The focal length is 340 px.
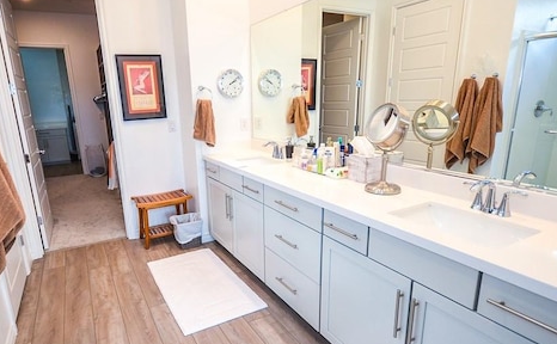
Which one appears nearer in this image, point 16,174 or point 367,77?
point 367,77

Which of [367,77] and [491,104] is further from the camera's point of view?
[367,77]

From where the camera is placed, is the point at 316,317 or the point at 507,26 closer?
the point at 507,26

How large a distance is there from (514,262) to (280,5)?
245 cm

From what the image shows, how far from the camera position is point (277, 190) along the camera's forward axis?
2128mm

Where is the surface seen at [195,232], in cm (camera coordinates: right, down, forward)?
(-80, 58, 316)

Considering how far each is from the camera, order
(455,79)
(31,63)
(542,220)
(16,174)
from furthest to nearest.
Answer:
(31,63) > (16,174) > (455,79) > (542,220)

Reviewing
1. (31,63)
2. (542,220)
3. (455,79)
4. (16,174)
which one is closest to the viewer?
(542,220)

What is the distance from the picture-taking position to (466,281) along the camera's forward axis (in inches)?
46.0

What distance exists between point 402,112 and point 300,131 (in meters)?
1.05

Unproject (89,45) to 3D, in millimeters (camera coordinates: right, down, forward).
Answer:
(-3249, -2147, 5709)

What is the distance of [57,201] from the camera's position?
4.53 meters

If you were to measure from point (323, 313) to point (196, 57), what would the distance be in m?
2.30

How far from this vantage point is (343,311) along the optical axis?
170cm

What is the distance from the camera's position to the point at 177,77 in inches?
129

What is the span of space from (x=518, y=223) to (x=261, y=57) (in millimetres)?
2418

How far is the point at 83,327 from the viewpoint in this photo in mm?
1986

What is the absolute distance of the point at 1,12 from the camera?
2.67 meters

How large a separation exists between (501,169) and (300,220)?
95 cm

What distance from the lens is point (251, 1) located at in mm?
3141

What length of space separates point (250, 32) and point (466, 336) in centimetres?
288

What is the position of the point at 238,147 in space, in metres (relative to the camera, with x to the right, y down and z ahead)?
(-0.40, -0.23, 3.33)

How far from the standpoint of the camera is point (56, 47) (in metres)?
5.40
